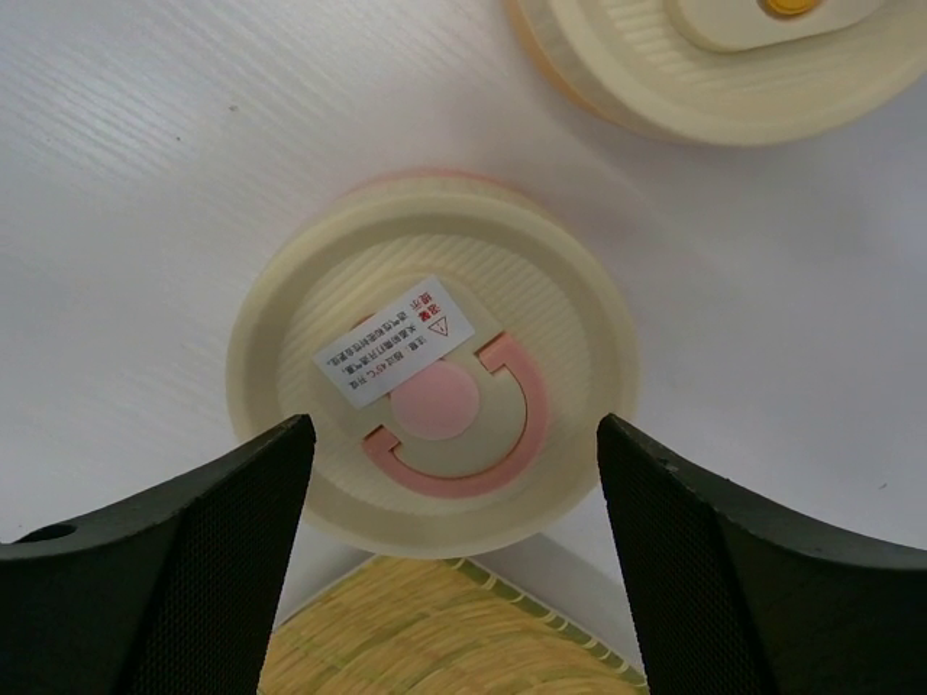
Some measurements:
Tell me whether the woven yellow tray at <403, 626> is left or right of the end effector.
Left.
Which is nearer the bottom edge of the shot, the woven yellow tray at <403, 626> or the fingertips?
The woven yellow tray at <403, 626>.
